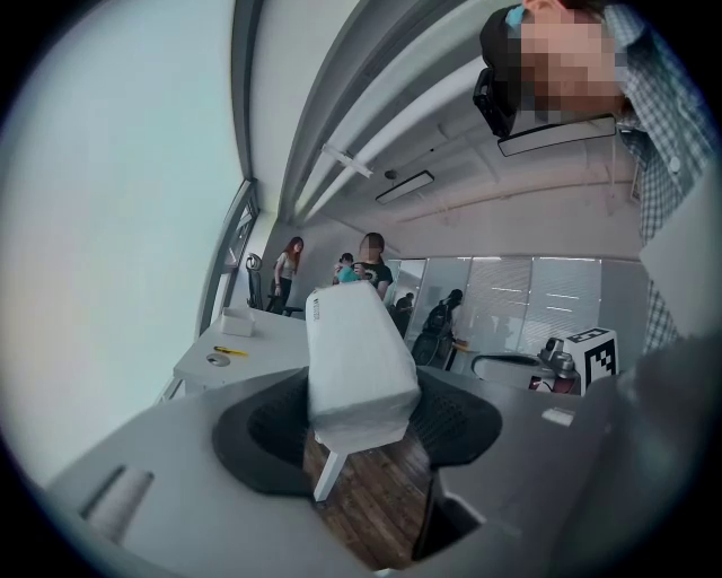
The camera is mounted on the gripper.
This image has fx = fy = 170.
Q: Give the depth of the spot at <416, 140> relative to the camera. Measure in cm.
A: It's 193.7 cm away.
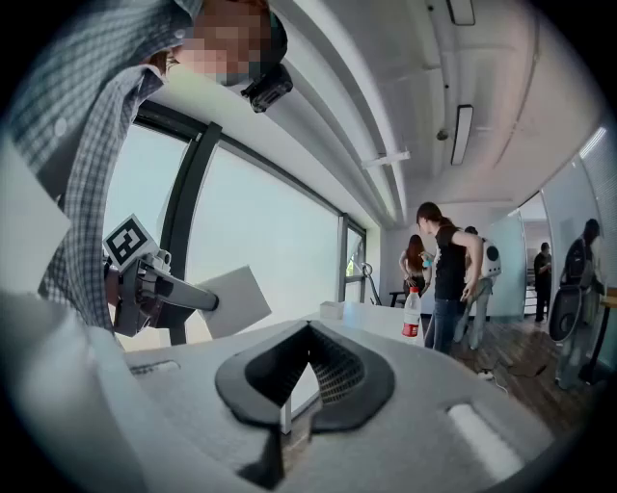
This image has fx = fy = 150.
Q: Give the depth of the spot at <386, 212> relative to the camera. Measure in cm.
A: It's 231.5 cm away.
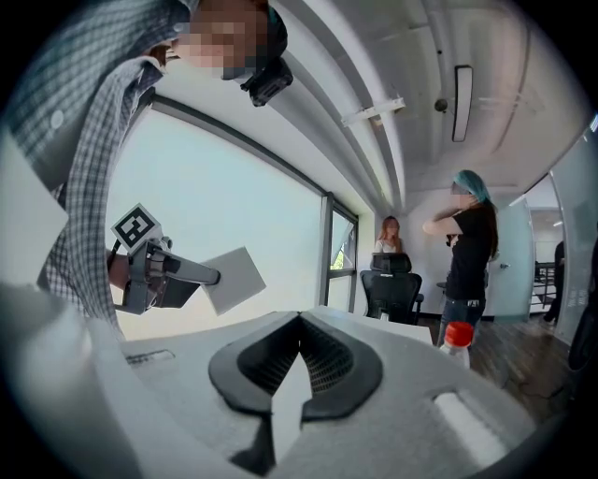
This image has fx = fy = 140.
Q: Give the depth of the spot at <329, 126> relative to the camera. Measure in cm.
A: It's 89.6 cm away.
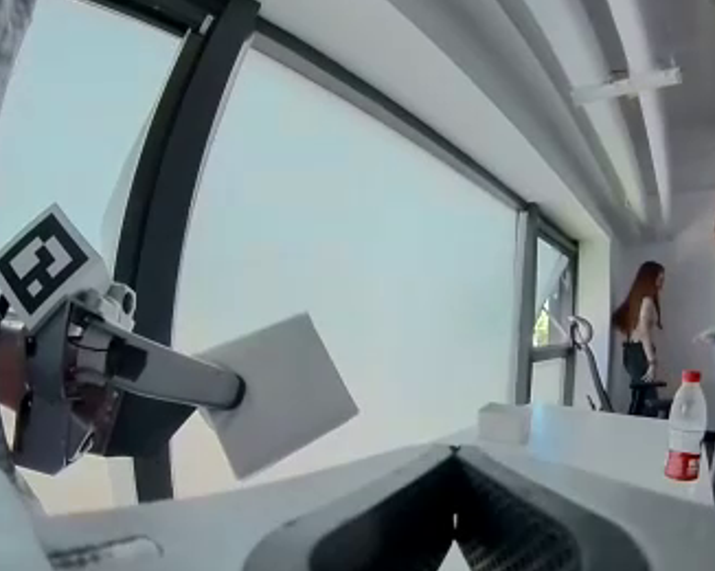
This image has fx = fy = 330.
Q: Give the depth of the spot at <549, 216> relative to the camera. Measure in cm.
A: It's 182.2 cm away.
